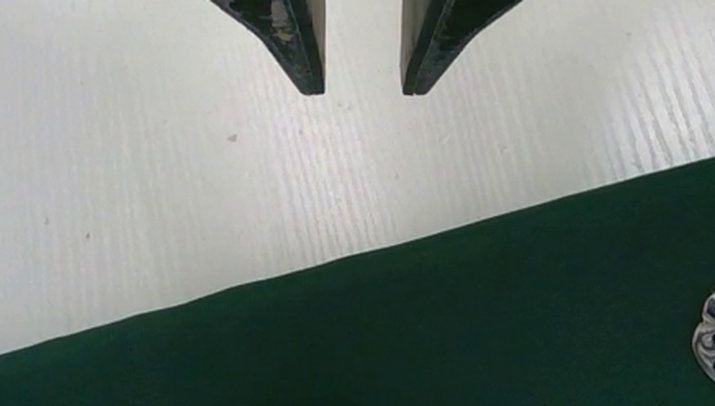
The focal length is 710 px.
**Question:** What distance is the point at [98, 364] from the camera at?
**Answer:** 253 millimeters

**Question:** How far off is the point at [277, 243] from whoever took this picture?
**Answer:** 256 millimeters

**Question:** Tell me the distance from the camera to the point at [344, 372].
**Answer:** 233 millimeters

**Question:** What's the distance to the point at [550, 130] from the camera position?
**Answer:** 239 millimeters

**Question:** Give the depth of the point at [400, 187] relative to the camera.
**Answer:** 249 millimeters

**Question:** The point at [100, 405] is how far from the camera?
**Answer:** 250 millimeters

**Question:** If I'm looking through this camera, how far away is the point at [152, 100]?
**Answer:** 282 millimeters

